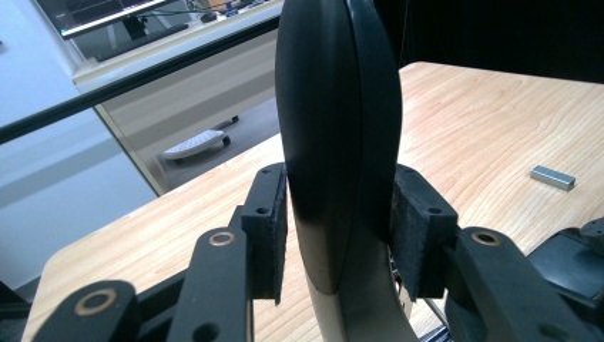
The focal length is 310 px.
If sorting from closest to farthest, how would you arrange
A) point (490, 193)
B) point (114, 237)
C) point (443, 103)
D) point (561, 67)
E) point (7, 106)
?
point (490, 193) < point (114, 237) < point (443, 103) < point (7, 106) < point (561, 67)

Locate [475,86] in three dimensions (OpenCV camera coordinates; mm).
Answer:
(299, -147, 533)

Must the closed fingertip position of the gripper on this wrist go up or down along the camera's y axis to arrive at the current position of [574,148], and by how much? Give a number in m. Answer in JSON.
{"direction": "up", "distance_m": 0.033}

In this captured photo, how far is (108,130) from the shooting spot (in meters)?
1.262

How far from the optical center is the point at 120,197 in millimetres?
1380

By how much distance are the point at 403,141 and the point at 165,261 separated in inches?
14.57

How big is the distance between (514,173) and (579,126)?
120 millimetres

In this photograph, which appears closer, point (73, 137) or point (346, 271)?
point (346, 271)

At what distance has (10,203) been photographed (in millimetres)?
1192

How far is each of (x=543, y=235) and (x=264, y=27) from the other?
112.7 centimetres

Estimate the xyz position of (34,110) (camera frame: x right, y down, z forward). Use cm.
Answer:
(-96.9, -21.8, 110.9)

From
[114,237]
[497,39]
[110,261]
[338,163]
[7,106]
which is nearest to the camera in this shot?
[338,163]

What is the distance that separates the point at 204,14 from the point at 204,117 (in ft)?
1.741

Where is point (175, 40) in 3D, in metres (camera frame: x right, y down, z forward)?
(-0.531, -0.545, 1.287)

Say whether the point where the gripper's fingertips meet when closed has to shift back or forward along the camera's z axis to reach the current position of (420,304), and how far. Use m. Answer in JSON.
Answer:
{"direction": "forward", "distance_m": 0.150}

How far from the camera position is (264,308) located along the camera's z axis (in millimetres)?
303

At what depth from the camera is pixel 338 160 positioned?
7.5cm

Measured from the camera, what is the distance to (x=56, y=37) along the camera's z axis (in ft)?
4.289

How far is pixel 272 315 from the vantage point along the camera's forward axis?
0.294 m

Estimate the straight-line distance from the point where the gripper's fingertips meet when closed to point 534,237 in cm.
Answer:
26.9

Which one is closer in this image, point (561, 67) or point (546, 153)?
point (546, 153)

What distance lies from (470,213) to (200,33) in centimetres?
128.7

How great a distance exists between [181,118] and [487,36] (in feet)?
4.590

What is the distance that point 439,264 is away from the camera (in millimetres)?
74

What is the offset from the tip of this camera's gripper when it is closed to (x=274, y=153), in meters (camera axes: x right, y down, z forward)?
(-0.060, -0.038, 0.432)

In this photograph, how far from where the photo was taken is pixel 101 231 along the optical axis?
0.502m

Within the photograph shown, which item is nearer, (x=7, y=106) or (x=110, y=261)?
(x=110, y=261)
